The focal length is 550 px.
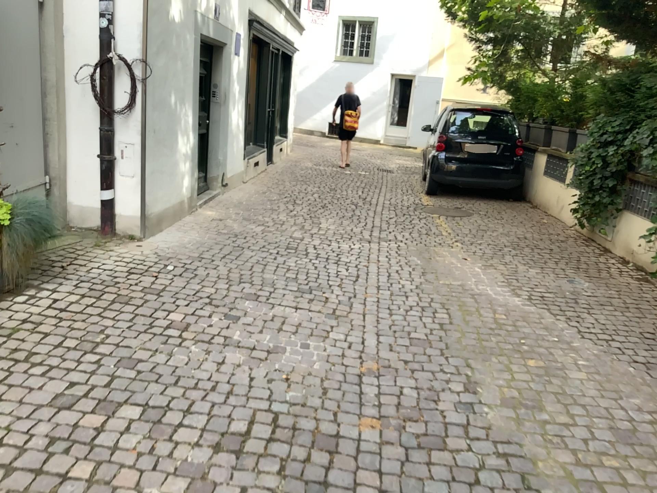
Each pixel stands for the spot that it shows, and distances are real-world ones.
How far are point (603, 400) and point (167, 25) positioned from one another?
4.26 m

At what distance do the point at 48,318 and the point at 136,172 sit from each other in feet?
6.20

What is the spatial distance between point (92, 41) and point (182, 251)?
74.3 inches

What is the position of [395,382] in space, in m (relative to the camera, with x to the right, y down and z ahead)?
(0.38, 0.72, 2.90)

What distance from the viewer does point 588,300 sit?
444 centimetres

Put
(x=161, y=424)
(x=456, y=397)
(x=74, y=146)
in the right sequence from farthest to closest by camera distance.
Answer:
(x=74, y=146) > (x=456, y=397) > (x=161, y=424)

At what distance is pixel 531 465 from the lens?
230cm

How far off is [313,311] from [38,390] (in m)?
1.79

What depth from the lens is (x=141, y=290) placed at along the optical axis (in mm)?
3707

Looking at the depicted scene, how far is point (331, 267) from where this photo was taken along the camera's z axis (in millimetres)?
4793

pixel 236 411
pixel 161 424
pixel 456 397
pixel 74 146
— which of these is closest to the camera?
pixel 161 424

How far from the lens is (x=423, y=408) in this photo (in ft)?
8.78

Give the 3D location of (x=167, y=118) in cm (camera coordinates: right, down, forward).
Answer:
(-142, -116, 498)

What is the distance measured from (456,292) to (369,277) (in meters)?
0.73

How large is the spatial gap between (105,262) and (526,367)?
10.00 ft

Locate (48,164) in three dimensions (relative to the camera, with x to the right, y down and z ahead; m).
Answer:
(-2.26, -0.68, 4.52)

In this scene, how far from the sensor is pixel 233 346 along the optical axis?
10.1ft

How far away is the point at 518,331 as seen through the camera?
3.70 meters

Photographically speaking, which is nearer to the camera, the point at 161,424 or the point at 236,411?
the point at 161,424

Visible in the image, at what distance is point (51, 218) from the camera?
349cm

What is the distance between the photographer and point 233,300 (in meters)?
3.75

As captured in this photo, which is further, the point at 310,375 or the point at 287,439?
the point at 310,375
